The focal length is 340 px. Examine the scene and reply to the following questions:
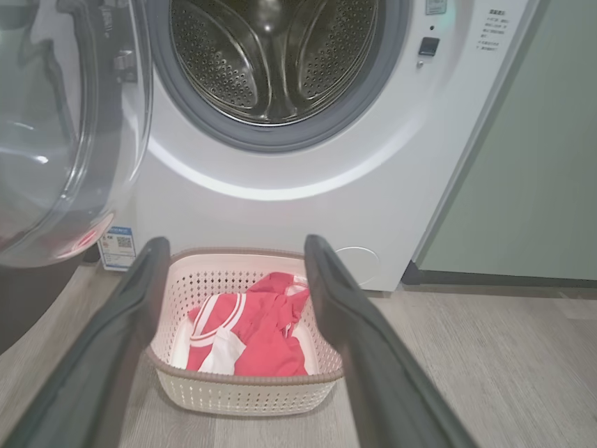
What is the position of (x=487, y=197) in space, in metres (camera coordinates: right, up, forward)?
(0.333, 0.047, 0.656)

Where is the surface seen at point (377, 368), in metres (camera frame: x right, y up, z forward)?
(0.015, -0.027, 0.066)

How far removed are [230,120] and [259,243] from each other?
0.235m

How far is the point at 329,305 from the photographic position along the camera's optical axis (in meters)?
0.084

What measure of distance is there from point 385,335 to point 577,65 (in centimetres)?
64.0

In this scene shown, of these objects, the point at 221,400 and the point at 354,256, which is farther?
the point at 354,256

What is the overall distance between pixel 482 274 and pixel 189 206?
0.640 metres

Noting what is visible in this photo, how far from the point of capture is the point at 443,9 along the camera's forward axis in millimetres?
469

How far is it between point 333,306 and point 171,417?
550 mm

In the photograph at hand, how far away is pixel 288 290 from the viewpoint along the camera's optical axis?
652 mm

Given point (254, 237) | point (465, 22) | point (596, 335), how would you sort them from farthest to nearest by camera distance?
point (596, 335) > point (254, 237) > point (465, 22)

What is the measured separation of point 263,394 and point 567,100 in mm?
620

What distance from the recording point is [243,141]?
0.554 metres

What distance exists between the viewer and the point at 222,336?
1.841ft

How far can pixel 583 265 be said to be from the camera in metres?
0.796

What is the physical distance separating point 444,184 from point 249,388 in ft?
1.477

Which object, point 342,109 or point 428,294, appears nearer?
point 342,109

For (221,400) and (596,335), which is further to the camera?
(596,335)

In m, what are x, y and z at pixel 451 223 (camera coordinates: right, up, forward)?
(0.283, 0.001, 0.684)

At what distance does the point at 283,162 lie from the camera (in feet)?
1.909

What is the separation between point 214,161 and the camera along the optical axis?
56.7 centimetres

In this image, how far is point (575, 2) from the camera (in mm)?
477

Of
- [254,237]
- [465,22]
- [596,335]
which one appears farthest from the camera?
[596,335]
